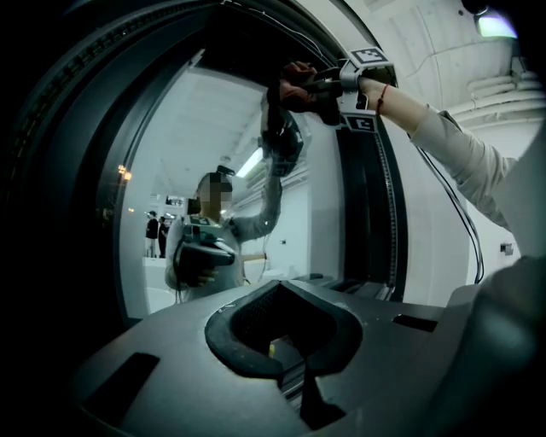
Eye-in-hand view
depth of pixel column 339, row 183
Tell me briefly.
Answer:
52 centimeters.
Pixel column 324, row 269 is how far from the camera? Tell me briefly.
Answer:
Somewhere near 57 centimeters.
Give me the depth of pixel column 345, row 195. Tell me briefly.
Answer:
50 centimeters.
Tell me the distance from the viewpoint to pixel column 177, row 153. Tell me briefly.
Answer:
Depth: 214 centimeters.
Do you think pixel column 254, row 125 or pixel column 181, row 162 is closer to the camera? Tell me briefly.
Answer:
Pixel column 254, row 125, I think.
